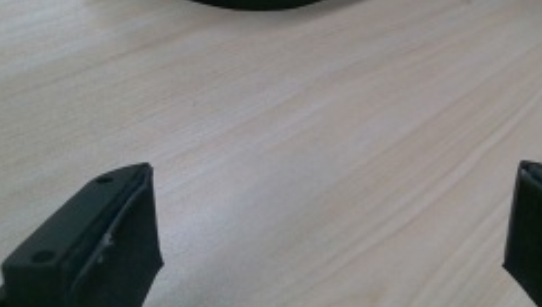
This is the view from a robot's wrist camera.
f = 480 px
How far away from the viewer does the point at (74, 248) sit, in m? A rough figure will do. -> 0.07
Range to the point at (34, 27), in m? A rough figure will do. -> 0.17
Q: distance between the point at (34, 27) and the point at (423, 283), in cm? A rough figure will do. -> 16
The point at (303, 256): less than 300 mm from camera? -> Yes
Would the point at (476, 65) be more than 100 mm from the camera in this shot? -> Yes
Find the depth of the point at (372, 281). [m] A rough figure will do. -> 0.16
